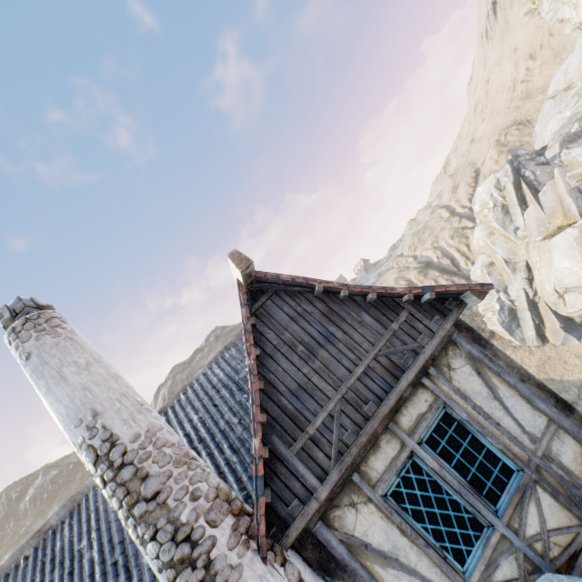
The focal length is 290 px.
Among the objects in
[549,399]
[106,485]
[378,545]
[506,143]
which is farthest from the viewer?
[506,143]

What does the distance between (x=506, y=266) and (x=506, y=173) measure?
331 inches

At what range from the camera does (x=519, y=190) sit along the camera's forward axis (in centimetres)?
2512

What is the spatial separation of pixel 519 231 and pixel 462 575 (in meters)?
29.3

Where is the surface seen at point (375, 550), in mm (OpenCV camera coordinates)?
(1065, 3286, 3684)

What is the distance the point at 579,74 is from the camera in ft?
85.2

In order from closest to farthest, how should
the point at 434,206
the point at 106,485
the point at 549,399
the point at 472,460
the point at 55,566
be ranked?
1. the point at 106,485
2. the point at 472,460
3. the point at 549,399
4. the point at 55,566
5. the point at 434,206

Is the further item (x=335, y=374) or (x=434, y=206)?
(x=434, y=206)

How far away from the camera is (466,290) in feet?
14.8

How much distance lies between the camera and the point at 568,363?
759 inches

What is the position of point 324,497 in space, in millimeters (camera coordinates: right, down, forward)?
(421, 2627, 3695)

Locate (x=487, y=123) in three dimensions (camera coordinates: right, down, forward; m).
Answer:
(33.76, -28.77, 49.91)

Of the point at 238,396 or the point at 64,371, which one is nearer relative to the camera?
the point at 64,371

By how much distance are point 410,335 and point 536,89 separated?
53.7 m

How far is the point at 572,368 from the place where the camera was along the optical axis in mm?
18859

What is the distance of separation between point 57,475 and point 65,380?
351 ft

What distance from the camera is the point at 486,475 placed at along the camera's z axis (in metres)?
4.06

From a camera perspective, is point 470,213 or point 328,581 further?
point 470,213

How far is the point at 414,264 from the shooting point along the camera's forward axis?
45.1 metres

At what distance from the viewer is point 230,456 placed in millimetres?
5113

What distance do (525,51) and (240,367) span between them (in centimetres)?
6358

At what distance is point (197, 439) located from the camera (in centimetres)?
560

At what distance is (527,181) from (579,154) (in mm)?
4896
